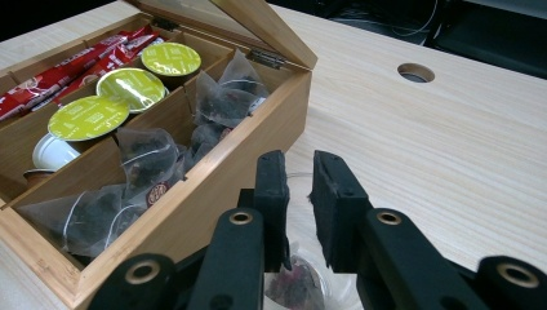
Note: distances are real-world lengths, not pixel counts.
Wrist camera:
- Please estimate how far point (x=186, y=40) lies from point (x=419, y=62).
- about 33 centimeters
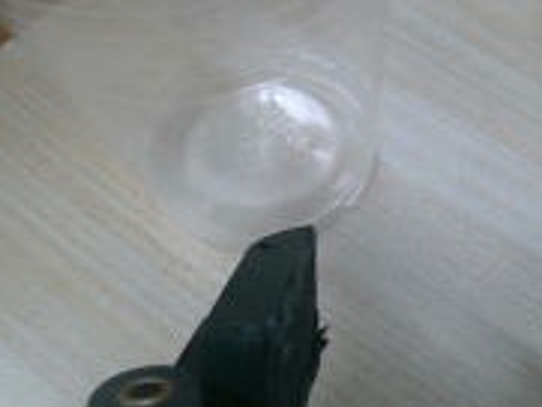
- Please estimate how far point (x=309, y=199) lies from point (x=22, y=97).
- about 7 centimeters
